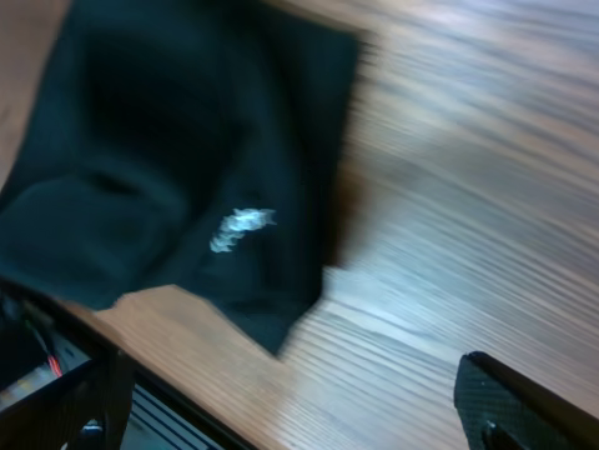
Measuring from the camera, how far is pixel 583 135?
0.564ft

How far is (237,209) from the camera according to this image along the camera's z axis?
0.661 feet

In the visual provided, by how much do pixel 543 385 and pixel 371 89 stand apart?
18.4 cm

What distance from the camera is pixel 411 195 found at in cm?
21.6

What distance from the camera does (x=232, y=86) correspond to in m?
0.197

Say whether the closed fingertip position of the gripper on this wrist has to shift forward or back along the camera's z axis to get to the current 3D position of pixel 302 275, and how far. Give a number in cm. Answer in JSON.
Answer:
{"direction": "forward", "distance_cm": 11.3}

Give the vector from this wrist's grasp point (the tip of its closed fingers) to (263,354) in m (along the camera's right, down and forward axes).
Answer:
(-0.026, 0.067, 0.223)

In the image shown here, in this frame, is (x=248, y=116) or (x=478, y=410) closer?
(x=478, y=410)

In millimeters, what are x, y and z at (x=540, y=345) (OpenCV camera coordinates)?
(127, 63, 213)

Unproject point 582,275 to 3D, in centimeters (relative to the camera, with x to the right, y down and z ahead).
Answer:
(13.4, 2.4, 19.2)

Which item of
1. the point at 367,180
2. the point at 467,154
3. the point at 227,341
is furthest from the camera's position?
the point at 227,341

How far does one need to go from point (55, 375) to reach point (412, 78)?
487 millimetres

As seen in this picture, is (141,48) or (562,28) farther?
(141,48)

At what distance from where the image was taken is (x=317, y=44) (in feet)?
0.669

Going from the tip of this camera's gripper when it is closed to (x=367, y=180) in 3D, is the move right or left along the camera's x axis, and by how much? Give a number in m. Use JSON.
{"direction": "right", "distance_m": 0.039}

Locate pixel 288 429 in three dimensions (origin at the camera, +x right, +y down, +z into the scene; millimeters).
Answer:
(-9, 171, 338)

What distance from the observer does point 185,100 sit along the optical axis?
7.99 inches

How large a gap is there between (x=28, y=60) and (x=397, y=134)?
0.306 meters

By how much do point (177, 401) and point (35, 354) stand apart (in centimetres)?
16.9

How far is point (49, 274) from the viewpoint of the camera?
0.203m

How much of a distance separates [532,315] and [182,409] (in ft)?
1.074

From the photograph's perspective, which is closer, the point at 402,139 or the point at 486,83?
the point at 486,83

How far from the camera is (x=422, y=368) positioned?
254mm

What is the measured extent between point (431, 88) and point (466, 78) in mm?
16

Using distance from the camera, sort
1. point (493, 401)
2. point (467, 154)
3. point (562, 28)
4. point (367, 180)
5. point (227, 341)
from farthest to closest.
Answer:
point (227, 341), point (367, 180), point (467, 154), point (562, 28), point (493, 401)

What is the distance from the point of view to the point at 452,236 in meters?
0.215

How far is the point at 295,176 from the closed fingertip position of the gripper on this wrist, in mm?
121
